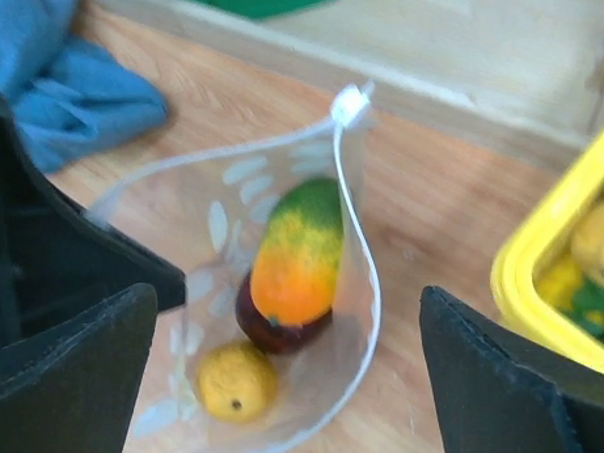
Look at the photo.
Input: Is the point at 296,364 more remote from the camera than the point at 126,54? True or false?
Output: False
Input: Which has the larger distance to the camera, the point at 510,297 or the point at 464,85?
Output: The point at 464,85
Input: Give me the direct distance from the point at 510,297 to the point at 126,54.
Output: 52.8 cm
Input: I'd like the distance from the camera to the point at 514,309.
Output: 20.2 cm
